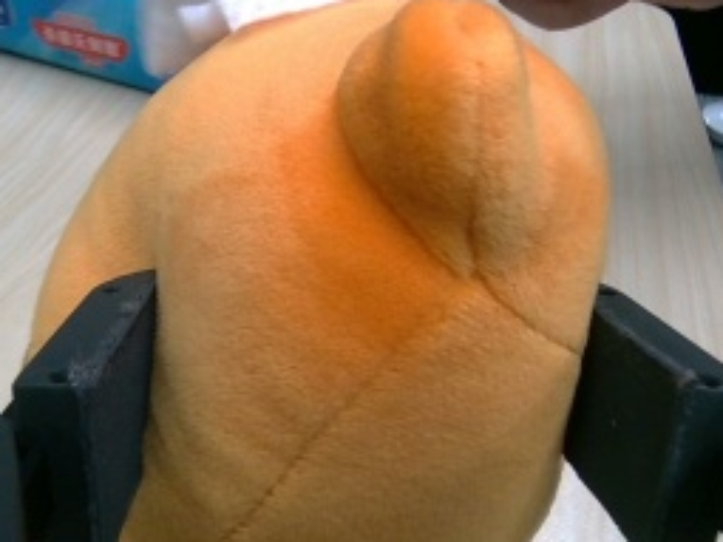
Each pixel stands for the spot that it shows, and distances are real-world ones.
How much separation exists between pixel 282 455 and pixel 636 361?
0.045 m

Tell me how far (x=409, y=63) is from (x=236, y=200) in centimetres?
2.6

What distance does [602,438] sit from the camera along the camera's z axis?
86 mm

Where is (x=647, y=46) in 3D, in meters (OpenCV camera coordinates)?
(0.166, -0.131, 0.380)

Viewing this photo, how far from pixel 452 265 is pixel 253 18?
7.1 centimetres

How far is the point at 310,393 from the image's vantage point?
71mm

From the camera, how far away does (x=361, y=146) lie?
7.3 cm

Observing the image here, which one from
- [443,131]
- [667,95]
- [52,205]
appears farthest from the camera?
[667,95]

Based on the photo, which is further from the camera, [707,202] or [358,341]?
[707,202]

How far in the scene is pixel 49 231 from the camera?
0.767ft

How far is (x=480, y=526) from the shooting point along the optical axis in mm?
77

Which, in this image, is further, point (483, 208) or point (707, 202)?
point (707, 202)

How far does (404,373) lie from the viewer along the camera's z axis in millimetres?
71

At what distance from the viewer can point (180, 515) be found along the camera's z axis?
0.075 m

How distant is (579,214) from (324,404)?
38 millimetres

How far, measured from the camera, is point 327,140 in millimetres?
75

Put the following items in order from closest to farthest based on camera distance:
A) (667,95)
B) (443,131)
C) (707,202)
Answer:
(443,131), (707,202), (667,95)

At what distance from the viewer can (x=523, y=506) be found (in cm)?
8.0

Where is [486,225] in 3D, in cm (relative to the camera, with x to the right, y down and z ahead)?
(1.4, -0.5, 7.0)

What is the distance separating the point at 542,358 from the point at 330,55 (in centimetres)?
4.6

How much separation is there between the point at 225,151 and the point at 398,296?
0.029 metres

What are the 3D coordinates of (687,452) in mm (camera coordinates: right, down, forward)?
(36, 20, 73)

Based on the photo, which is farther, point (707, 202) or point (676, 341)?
point (707, 202)
